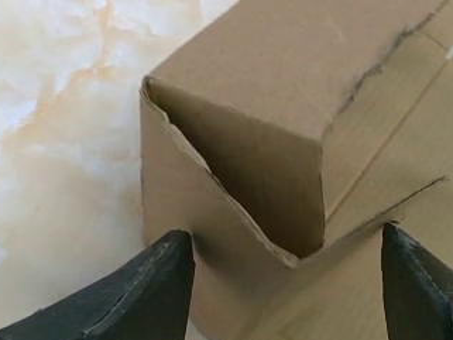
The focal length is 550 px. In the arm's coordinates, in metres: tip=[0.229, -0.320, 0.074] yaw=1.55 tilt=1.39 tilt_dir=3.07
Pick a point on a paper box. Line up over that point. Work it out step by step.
Paper box: pixel (268, 127)
Going straight down, the gripper lands at: (284, 241)
Gap right in the image ≈ -0.014 m
Gap up in the image ≈ 0.007 m
Image right, in the arm's axes = (cos(yaw), sin(yaw)) = (cos(1.55), sin(1.55)) = (0.021, 1.000)
Image up, in the arm's axes = (-sin(yaw), cos(yaw)) = (-1.000, 0.021)
Move = gap right × image right + gap up × image up = -0.014 × (0.021, 1.000) + 0.007 × (-1.000, 0.021) = (-0.007, -0.014) m
Target = tip + move = (0.229, -0.320) + (-0.007, -0.014) = (0.222, -0.334) m
Length of the move = √((-0.007)² + (-0.014)²) = 0.016 m
Already lined up (within 0.02 m)? 0.016 < 0.02, so yes
